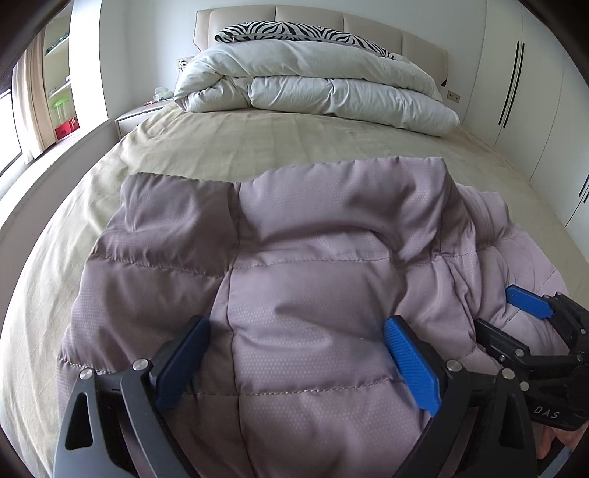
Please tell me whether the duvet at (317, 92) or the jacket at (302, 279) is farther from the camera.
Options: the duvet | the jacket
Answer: the duvet
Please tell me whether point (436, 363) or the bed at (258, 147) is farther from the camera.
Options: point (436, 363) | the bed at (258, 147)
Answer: the bed at (258, 147)
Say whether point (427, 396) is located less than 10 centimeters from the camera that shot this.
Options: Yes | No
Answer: Yes
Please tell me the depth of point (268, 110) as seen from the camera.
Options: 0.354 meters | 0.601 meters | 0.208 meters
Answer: 0.601 meters
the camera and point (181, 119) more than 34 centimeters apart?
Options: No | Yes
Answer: Yes
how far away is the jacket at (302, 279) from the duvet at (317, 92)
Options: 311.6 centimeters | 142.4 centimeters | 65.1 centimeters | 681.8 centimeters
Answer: 65.1 centimeters
